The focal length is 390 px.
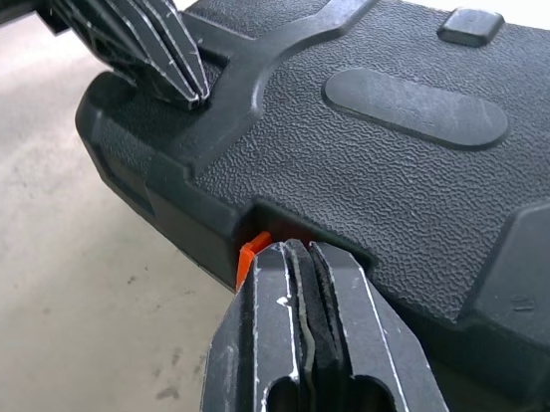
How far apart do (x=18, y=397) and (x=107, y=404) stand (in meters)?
0.035

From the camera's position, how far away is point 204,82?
12.8cm

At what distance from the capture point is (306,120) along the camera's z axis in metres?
0.117

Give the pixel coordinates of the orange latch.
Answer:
(253, 255)

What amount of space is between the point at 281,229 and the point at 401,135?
0.134ft

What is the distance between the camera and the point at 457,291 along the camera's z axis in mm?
83

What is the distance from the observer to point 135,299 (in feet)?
0.503

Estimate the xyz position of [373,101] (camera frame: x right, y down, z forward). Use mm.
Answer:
(28, -30, 116)

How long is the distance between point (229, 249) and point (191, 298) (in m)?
0.051

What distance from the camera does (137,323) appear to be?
147mm

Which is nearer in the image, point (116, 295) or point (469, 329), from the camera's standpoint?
point (469, 329)

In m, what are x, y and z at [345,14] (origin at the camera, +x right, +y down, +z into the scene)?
(0.024, -0.066, 0.137)

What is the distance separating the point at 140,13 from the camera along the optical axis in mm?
126

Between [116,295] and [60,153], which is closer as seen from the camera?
[116,295]

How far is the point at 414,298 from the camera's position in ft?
0.274

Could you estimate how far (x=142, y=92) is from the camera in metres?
0.138

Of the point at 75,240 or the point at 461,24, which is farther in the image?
the point at 75,240
